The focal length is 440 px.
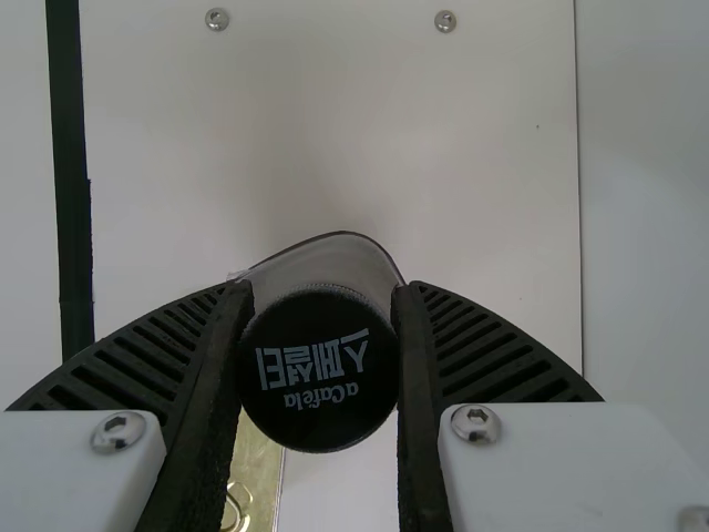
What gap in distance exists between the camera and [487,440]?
0.061m

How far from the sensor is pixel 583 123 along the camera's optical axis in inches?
10.44

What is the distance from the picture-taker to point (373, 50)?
264 mm

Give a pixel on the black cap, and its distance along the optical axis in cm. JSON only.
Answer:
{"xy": [318, 370], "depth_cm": 9.3}

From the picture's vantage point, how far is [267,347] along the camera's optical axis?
0.093 meters

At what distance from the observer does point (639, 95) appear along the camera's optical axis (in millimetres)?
219

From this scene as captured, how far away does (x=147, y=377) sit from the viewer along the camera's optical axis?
0.079 m

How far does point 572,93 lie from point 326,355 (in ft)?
0.862

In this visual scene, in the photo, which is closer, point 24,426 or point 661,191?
point 24,426

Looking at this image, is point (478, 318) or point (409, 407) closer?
point (409, 407)

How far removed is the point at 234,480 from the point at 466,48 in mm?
279

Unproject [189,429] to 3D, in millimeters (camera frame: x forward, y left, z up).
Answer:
(70, 27, -26)

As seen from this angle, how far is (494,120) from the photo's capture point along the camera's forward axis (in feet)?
0.886

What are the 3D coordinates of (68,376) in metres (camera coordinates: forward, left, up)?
(0.077, 0.051, -0.020)

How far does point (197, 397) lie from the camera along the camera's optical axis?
0.076 m

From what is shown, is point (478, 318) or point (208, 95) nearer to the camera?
point (478, 318)

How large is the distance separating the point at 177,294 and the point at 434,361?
0.211 metres

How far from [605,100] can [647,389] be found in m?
0.160
